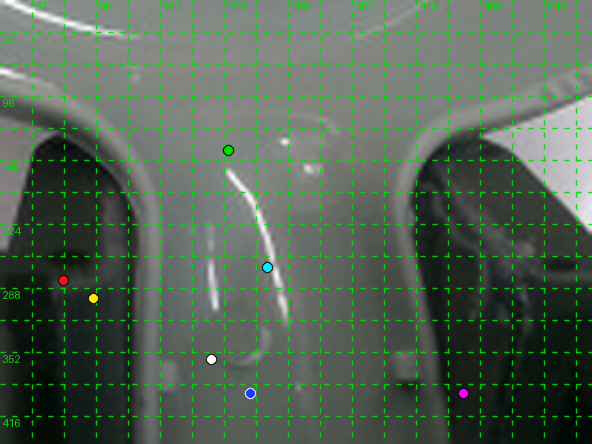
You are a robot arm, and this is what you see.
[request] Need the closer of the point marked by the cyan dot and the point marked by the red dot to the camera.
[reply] the point marked by the red dot
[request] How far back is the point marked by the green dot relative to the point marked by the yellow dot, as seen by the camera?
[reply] 2.5 centimetres
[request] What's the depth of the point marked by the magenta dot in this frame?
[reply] 9.0 centimetres
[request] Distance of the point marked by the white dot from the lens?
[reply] 9.3 centimetres
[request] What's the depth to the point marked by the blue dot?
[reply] 9.2 centimetres
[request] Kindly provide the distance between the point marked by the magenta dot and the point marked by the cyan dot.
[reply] 2.4 centimetres
